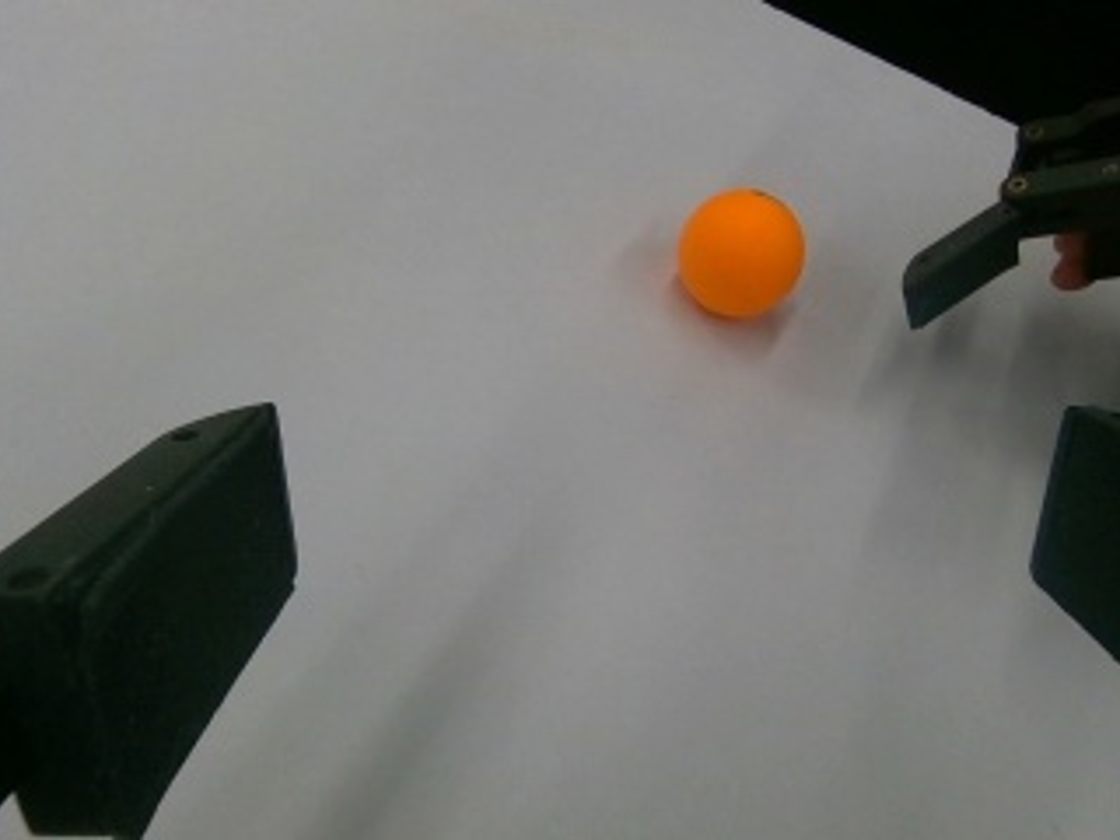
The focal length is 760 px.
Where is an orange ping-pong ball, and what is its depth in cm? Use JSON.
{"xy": [743, 243], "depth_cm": 22.8}
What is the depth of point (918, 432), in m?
0.244
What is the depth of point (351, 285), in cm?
22.4
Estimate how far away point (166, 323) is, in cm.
20.1
